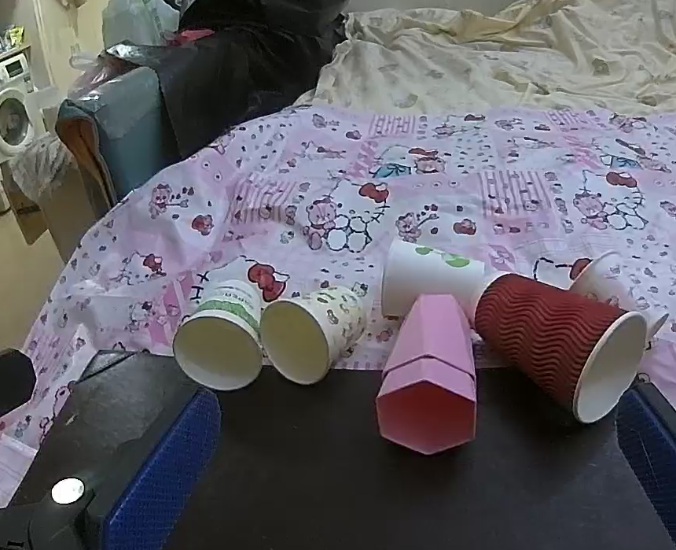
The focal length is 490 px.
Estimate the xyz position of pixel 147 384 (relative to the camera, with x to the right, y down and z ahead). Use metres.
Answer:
(-0.171, 0.096, 0.398)

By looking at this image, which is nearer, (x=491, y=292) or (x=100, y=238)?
(x=491, y=292)

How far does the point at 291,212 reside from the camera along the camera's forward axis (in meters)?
0.592

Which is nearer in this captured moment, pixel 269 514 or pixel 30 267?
pixel 269 514

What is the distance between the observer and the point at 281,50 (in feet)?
3.724

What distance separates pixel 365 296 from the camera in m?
0.470

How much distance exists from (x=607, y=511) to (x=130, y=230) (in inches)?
22.49

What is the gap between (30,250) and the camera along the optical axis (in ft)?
6.083

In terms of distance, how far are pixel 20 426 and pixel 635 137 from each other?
923 millimetres

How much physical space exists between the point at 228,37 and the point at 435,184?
2.197 feet

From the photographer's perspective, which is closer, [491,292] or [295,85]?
[491,292]

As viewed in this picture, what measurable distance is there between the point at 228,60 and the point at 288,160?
1.240ft

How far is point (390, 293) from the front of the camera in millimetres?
391

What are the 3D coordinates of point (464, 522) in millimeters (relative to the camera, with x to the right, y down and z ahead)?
(73, 155, 266)

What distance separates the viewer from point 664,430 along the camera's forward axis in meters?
0.078

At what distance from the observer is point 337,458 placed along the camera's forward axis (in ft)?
1.060

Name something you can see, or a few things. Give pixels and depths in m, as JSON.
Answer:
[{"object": "small white cup", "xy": [598, 273], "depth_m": 0.337}, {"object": "cream duvet", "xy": [594, 41], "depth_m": 1.086}, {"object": "dark board", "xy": [405, 529], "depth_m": 0.270}, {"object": "green label", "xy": [224, 330], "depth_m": 0.365}, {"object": "pale patterned cup", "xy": [311, 337], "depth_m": 0.363}, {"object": "pink faceted cup", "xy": [432, 380], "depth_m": 0.283}]

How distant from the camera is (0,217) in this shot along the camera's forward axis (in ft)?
7.397
